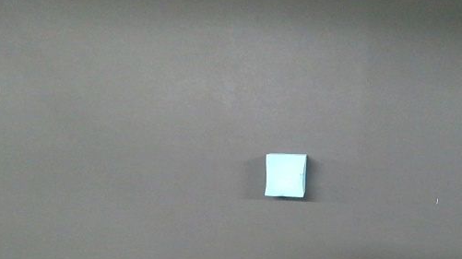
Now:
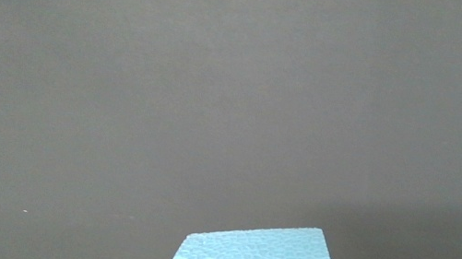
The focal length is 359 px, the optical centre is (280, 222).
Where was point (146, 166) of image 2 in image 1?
[155, 256]
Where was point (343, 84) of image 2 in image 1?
[330, 202]
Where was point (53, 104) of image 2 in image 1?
[83, 200]
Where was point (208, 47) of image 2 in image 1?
[218, 165]
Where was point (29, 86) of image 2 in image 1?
[66, 184]
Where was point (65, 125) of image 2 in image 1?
[91, 217]
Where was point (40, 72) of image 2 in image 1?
[77, 174]
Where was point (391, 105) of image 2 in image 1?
[371, 221]
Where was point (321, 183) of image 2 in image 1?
out of view
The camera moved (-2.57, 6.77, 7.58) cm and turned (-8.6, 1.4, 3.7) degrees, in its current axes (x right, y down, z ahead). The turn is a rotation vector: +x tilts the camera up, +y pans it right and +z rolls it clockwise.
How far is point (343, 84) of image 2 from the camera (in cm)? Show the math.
In image 1: (330, 202)
Lens distortion: small
Without the rotation = (330, 202) rotated by (8.6, -1.4, -3.7) degrees = (319, 144)
Disparity in y = 144 - 84 = 60 px
Pixels from centre = 144 - 222 = -78 px
Depth = (focal length · move down - pixels from centre · move ahead) / disparity = (359 · 6.77 - (-78) · 7.58) / 60 = (2430.43 - (-591.24)) / 60 = 3021.67 / 60 = 50.4 cm
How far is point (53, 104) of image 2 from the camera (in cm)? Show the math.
In image 1: (83, 200)
Lens distortion: small
Without the rotation = (83, 200) rotated by (8.6, -1.4, -3.7) degrees = (65, 158)
Disparity in y = 158 - 104 = 54 px
Pixels from centre = 158 - 222 = -64 px
Depth = (focal length · move down - pixels from centre · move ahead) / disparity = (359 · 6.77 - (-64) · 7.58) / 54 = (2430.43 - (-485.12)) / 54 = 2915.55 / 54 = 54.0 cm
